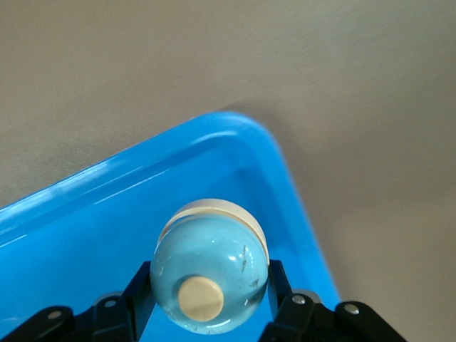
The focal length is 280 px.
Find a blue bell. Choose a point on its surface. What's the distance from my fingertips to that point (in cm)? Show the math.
Where the fingertips would meet: at (211, 272), depth ≈ 16.4 cm
Blue bell: at (211, 274), depth ≈ 11.6 cm
Ahead = object depth − fingertip depth = 11.6 − 16.4 = -4.8 cm
Right of the fingertips ≈ 0.3 cm
Down from the fingertips ≈ -1.6 cm
Total distance = √(ahead² + right² + down²) = √((-4.8)² + 0.3² + (-1.6)²) = 5.1 cm
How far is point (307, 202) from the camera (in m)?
0.207
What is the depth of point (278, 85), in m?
0.187
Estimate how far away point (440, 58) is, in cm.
18.7
